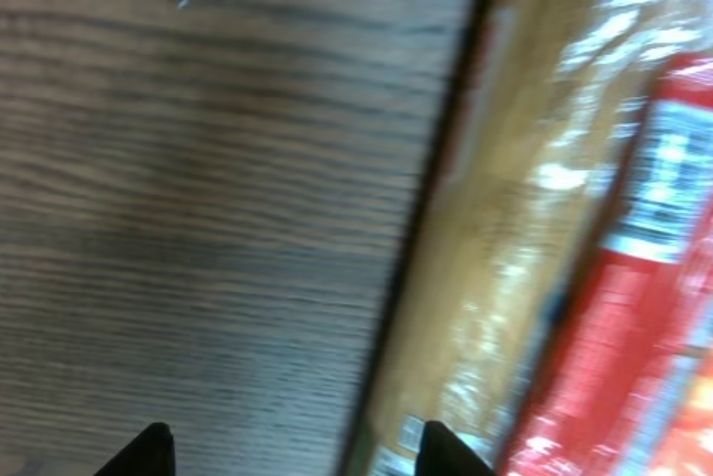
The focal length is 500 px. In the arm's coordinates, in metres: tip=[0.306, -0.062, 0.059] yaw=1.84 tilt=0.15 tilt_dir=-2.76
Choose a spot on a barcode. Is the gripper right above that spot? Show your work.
Barcode: pixel (690, 131)
Going straight down, the gripper lands at: (289, 314)
Error right in the image ≈ 0.084 m
Error up in the image ≈ 0.060 m
Image right, in the arm's axes = (cos(yaw), sin(yaw)) = (cos(1.84), sin(1.84)) = (-0.266, 0.964)
Image up, in the arm's axes = (-sin(yaw), cos(yaw)) = (-0.964, -0.266)
Move = error right × image right + error up × image up = 0.084 × (-0.266, 0.964) + 0.060 × (-0.964, -0.266) = (-0.080, 0.065) m
New position = tip + move = (0.306, -0.062) + (-0.080, 0.065) = (0.226, 0.003) m
Length of the move = √((-0.080)² + 0.065²) = 0.103 m
Lined up (within 0.02 m)? 0.103 ≥ 0.02, so no
